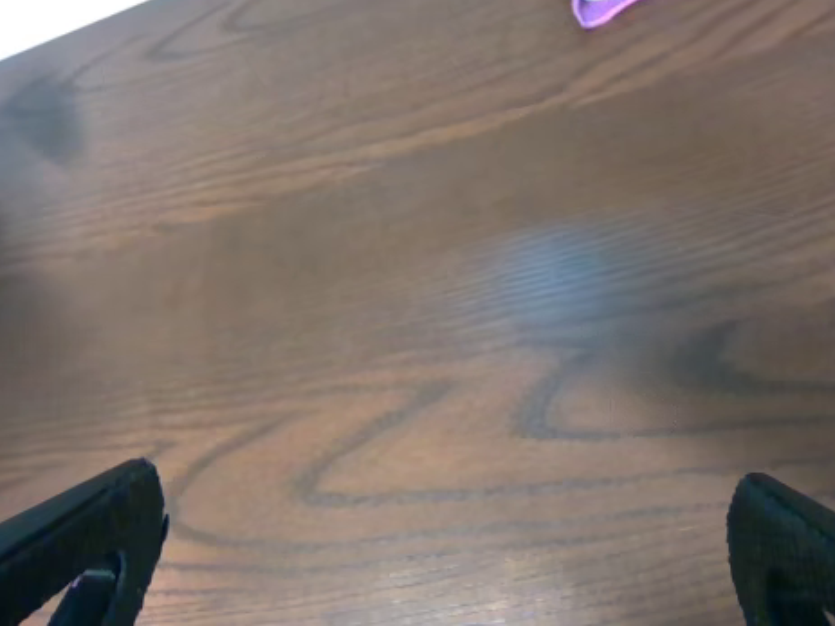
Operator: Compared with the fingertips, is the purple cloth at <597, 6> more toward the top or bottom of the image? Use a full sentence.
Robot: The purple cloth at <597, 6> is nearer the top of the image than the fingertips.
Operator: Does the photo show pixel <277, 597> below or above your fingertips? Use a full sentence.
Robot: In the photo, pixel <277, 597> is below the fingertips.
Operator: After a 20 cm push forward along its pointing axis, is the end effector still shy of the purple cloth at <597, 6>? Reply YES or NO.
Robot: YES
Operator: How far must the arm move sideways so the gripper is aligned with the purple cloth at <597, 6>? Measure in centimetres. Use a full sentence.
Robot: The lateral shift required before the jaws line up with the purple cloth at <597, 6> is 11.2 cm right.
